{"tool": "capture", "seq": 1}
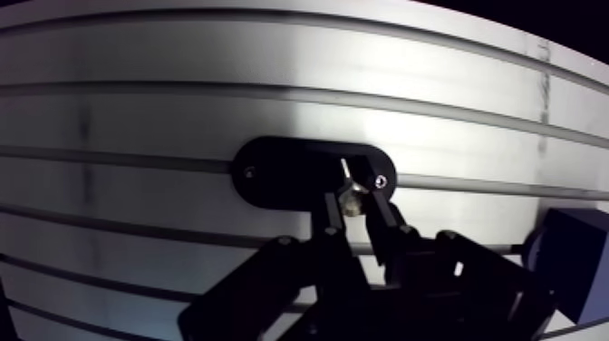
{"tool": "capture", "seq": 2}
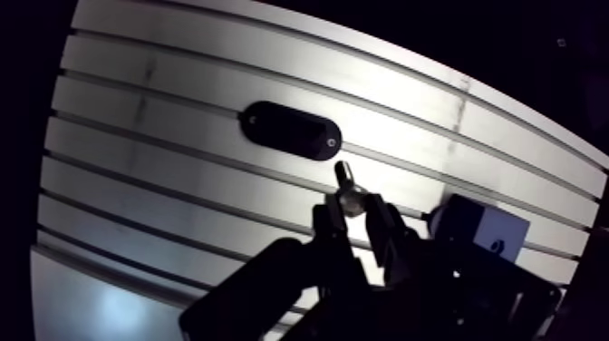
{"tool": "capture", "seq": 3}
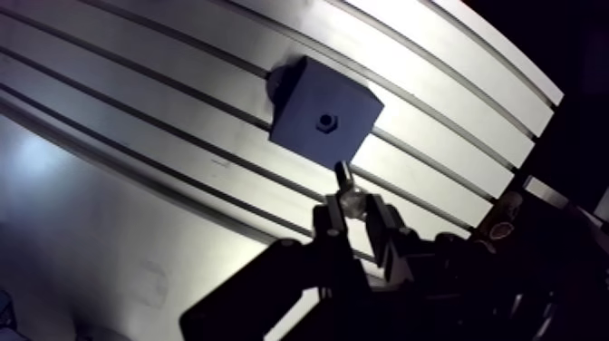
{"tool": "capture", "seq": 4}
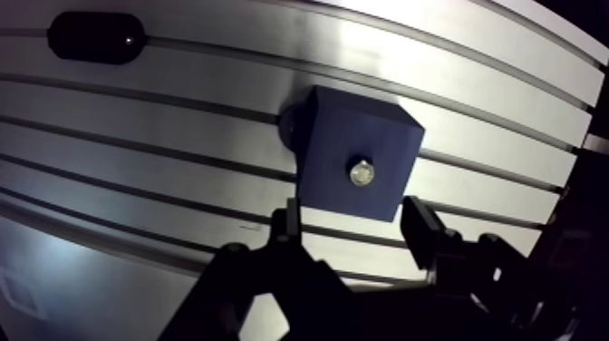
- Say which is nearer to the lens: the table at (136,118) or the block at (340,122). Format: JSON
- {"estimate": "block"}
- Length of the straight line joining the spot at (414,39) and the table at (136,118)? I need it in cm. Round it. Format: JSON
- {"estimate_cm": 25}
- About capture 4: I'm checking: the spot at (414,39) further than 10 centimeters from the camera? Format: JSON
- {"estimate": true}
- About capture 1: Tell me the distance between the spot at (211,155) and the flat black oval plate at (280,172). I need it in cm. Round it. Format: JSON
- {"estimate_cm": 5}
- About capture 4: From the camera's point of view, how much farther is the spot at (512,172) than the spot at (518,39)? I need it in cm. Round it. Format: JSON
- {"estimate_cm": 5}
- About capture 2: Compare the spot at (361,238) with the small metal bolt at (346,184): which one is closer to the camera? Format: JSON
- {"estimate": "small metal bolt at (346,184)"}
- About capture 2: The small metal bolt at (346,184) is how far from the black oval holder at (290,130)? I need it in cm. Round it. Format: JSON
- {"estimate_cm": 17}
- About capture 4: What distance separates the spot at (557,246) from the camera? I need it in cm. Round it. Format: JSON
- {"estimate_cm": 153}
